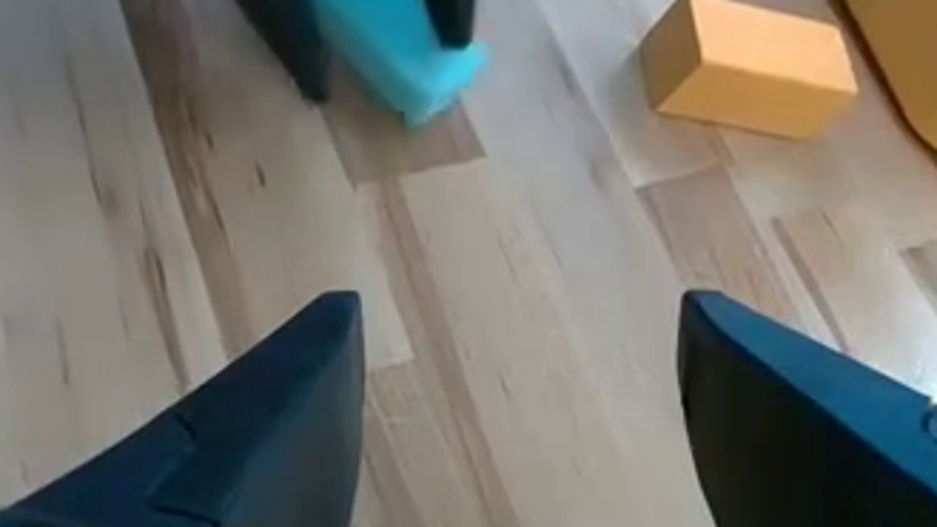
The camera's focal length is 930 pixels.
For a viewer looking at a mirror reflection of this photo, which item sits on the left-hand side, the orange block at [747, 61] or the teal block at [377, 21]? Answer: the orange block
If a cursor moved straight across the picture from right to left, would it pass the teal block at [377, 21] before the orange block at [747, 61]? Answer: no
